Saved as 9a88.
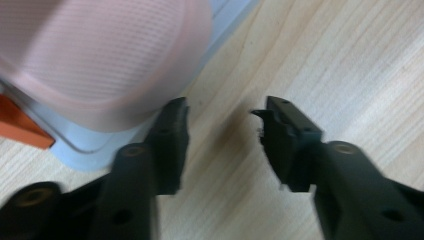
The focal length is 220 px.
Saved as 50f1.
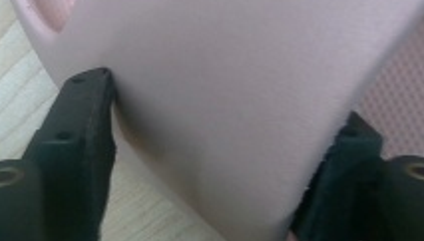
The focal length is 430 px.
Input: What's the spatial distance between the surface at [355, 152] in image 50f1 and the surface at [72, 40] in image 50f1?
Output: 9.4 cm
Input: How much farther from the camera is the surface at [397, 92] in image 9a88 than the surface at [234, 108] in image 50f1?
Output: 3.4 cm
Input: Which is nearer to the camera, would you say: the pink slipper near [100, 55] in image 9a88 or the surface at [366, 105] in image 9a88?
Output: the pink slipper near [100, 55] in image 9a88
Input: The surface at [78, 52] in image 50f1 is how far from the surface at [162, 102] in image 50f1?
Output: 4.6 cm
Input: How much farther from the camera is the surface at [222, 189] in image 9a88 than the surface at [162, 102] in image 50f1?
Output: 2.2 cm
